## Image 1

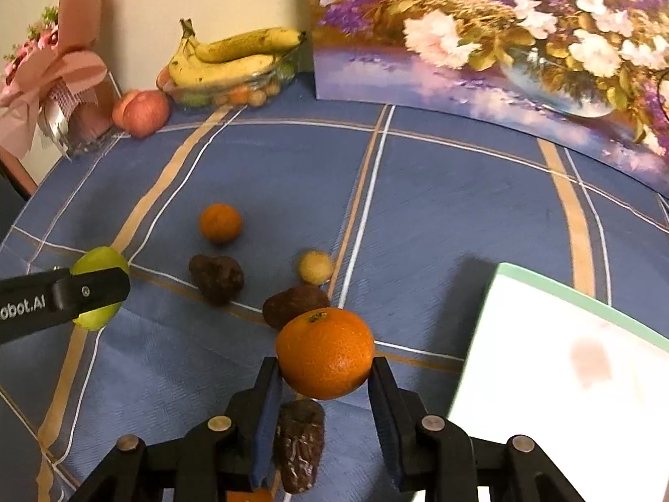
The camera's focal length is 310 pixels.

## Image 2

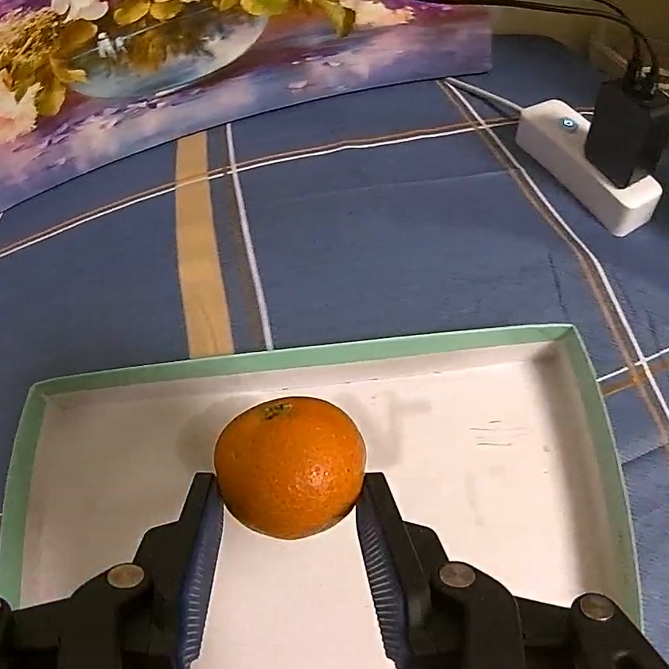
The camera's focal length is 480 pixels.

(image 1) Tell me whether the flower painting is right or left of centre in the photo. Right.
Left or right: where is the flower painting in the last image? Left.
